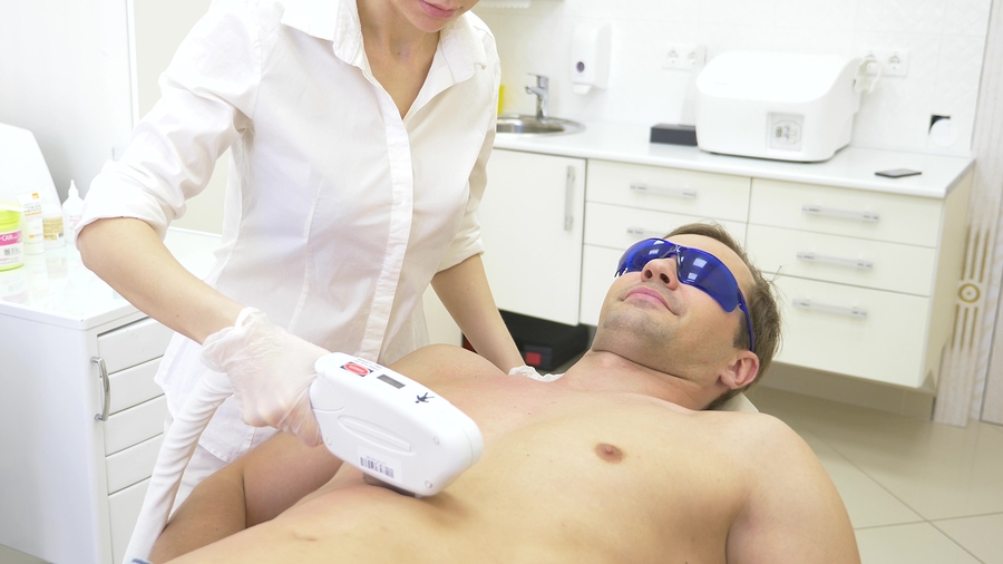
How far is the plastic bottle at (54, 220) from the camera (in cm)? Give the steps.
Opposite edges: (48, 199), (51, 249)
Physical size ≈ 13.8 cm
Size in the image = √((51 - 48)² + (249 - 199)²) = 50 px
Focal length ≈ 920 px
Distance from the camera = focal length × physical size / size in the image = 920 × 13.8 / 50 = 253.9 cm
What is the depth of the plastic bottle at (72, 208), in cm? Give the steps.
Opposite edges: (72, 180), (70, 244)
Physical size ≈ 17.7 cm
Size in the image = √((72 - 70)² + (244 - 180)²) = 64 px
Distance from the camera = focal length × physical size / size in the image = 920 × 17.7 / 64 = 254.4 cm
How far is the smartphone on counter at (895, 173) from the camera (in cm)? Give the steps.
Opposite edges: (875, 175), (921, 171)
Physical size ≈ 14.5 cm
Size in the image = √((921 - 875)² + (175 - 171)²) = 46 px
Distance from the camera = focal length × physical size / size in the image = 920 × 14.5 / 46 = 290.0 cm
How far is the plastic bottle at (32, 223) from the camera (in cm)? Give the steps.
Opposite edges: (29, 192), (37, 254)
Physical size ≈ 16.6 cm
Size in the image = √((37 - 29)² + (254 - 192)²) = 63 px
Distance from the camera = focal length × physical size / size in the image = 920 × 16.6 / 63 = 242.4 cm
